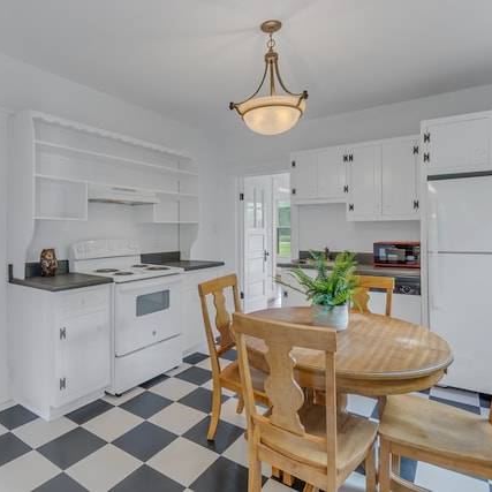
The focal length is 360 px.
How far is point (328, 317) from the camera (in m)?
1.89
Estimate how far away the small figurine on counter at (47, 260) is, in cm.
287.5
